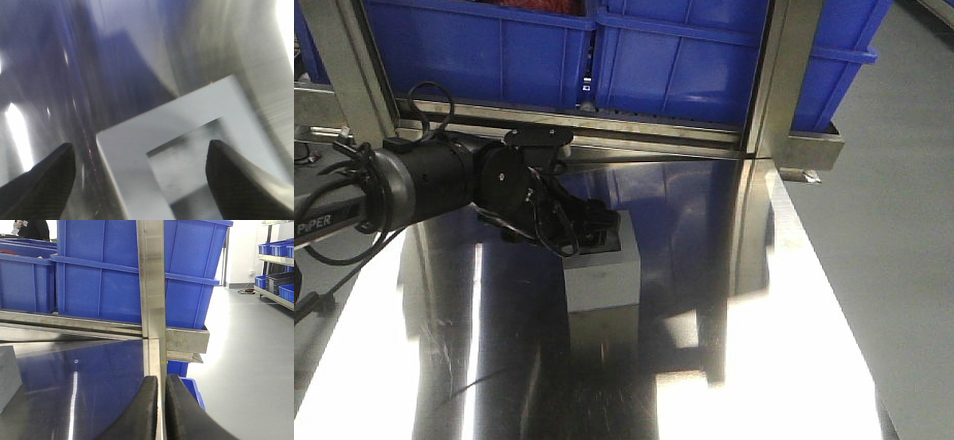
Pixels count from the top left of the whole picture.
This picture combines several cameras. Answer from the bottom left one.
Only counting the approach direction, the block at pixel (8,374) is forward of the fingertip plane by twenty-six centimetres.
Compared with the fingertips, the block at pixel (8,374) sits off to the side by twenty-five centimetres left.
